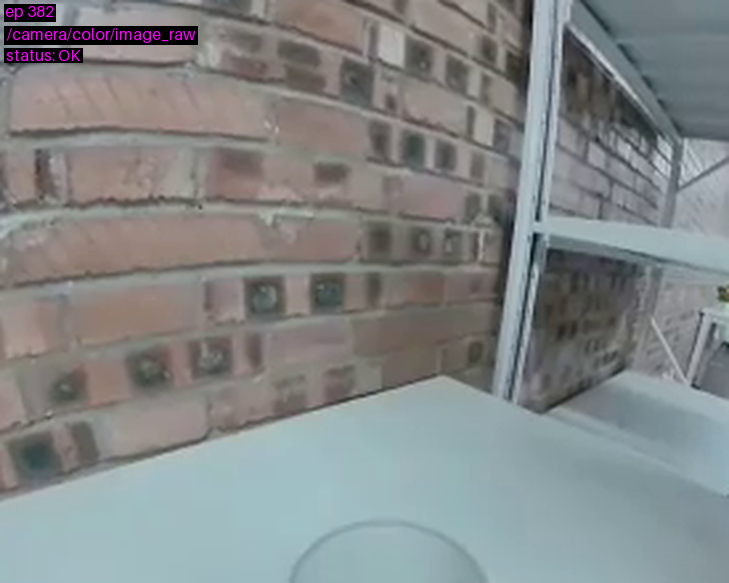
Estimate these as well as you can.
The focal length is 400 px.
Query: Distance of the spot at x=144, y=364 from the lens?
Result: 36.2 cm.
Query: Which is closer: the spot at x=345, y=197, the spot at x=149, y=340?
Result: The spot at x=149, y=340.
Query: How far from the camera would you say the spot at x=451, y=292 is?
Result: 62.1 cm.
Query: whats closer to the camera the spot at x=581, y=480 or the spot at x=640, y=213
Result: The spot at x=581, y=480.
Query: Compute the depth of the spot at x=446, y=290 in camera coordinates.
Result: 61.4 cm.
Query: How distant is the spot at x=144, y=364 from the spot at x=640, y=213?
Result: 134.6 cm.
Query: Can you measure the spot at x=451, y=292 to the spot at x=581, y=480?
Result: 34.9 cm.
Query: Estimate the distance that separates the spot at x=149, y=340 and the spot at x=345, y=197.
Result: 26.4 cm.
